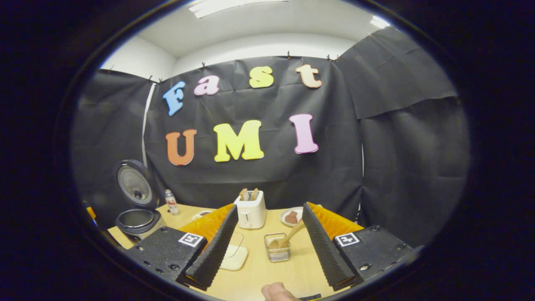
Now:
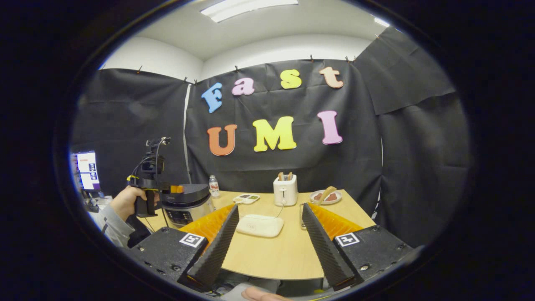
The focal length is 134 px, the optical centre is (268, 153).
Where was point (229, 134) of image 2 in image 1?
[187, 141]
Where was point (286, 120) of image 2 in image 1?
[252, 125]
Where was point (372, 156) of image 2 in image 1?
[352, 165]
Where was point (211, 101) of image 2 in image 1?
[172, 102]
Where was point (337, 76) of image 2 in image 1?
[315, 75]
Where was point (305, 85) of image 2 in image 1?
[277, 83]
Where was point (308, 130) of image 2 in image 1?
[278, 137]
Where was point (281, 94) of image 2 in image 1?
[249, 94]
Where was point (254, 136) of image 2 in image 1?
[215, 143]
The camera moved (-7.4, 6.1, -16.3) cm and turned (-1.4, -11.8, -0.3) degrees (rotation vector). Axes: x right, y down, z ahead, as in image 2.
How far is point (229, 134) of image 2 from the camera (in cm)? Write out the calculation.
In image 1: (187, 141)
Lens distortion: too large to triangulate
Estimated depth ~ 120.8 cm
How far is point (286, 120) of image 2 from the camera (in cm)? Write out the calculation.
In image 1: (252, 125)
Lens distortion: small
Without the rotation = (252, 125) rotated by (1.4, 11.8, 0.3) degrees = (280, 122)
Disparity in x = 280 - 286 = -6 px, too small to triangulate
Estimated depth ~ 112.7 cm
